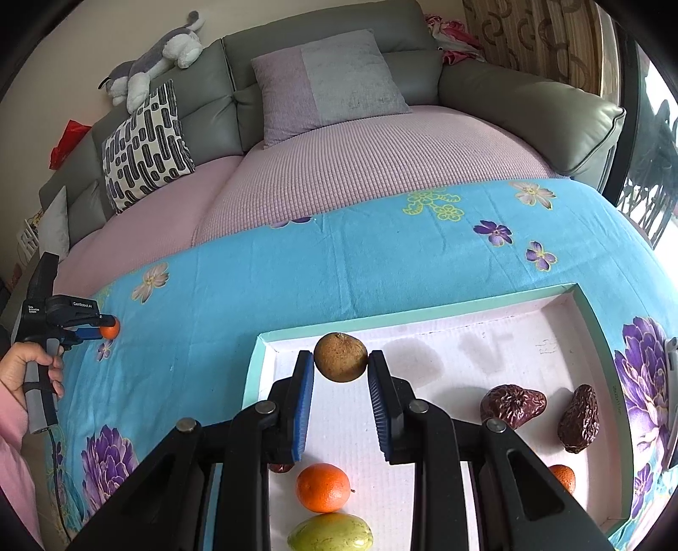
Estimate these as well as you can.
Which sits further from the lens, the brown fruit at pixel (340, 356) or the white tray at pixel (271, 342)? The white tray is the more distant one.
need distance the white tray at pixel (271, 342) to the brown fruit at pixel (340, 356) roughly 11.0 centimeters
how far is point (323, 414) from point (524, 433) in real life roughly 15.9 centimeters
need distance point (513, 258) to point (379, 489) They're about 25.6 centimeters apart.
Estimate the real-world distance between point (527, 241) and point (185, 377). I'd say 41.4 centimeters.
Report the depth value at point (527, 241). Looks like 24.2 centimeters.
